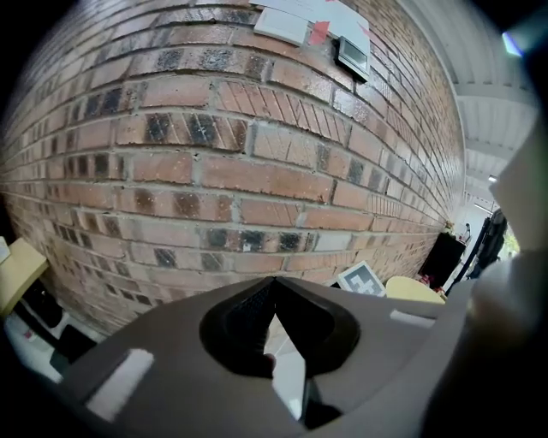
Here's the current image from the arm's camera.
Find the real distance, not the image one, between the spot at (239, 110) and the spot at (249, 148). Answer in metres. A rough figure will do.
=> Roughly 0.06 m.
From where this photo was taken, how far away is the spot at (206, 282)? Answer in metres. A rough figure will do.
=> Roughly 0.26 m.
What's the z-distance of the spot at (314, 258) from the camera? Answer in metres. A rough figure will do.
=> Roughly 0.32 m.
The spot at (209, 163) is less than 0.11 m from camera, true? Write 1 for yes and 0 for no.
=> 0
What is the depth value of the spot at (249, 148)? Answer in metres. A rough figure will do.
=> Roughly 0.18 m.
